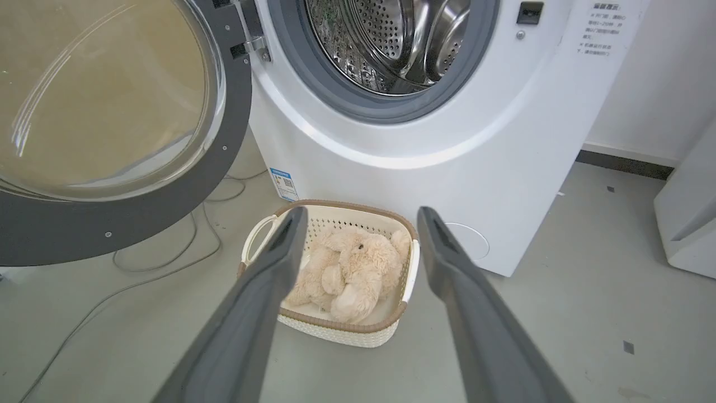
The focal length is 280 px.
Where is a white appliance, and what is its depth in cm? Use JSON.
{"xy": [468, 154], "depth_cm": 41.3}
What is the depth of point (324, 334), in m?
0.47
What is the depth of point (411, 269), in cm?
43.1
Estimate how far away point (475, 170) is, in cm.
42.4
